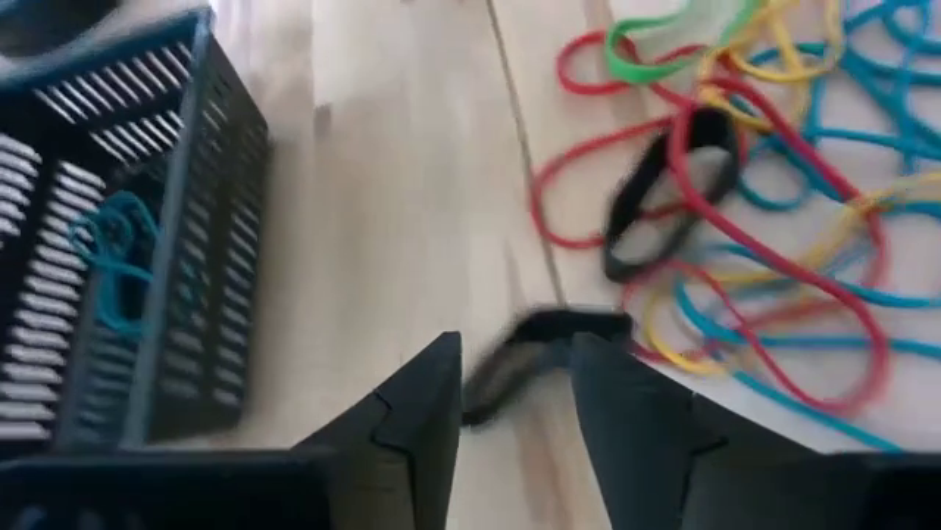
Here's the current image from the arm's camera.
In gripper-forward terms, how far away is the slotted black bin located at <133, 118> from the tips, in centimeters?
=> Estimated 11.4 cm.
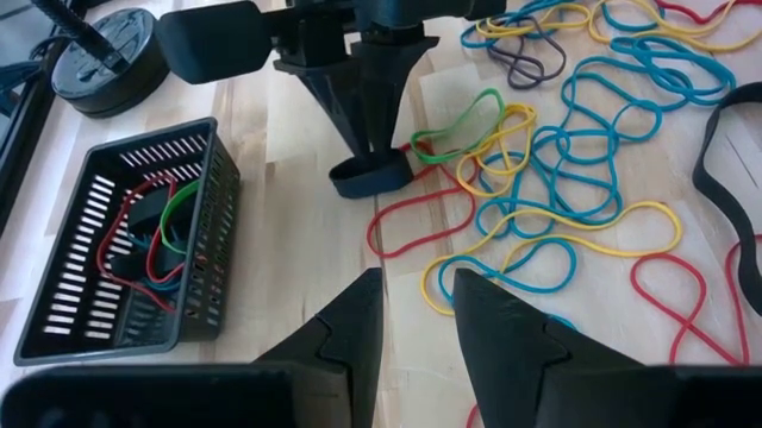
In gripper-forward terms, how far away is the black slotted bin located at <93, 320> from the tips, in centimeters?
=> Estimated 12.2 cm.
